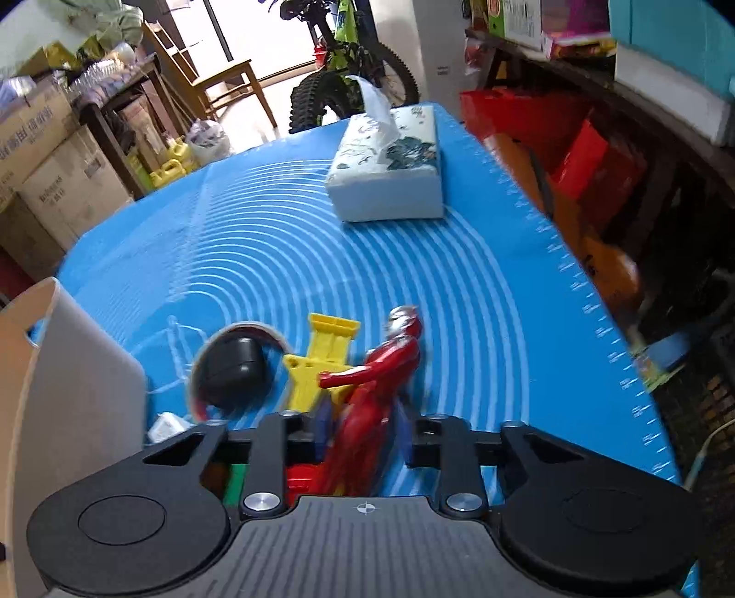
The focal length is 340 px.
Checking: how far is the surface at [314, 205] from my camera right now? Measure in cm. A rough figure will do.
31
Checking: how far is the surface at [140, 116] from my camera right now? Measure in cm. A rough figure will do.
101
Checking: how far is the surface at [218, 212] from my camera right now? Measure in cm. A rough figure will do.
35
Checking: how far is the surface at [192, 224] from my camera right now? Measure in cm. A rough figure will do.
35
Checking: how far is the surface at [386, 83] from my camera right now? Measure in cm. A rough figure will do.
124
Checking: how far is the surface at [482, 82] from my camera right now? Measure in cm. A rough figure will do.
82
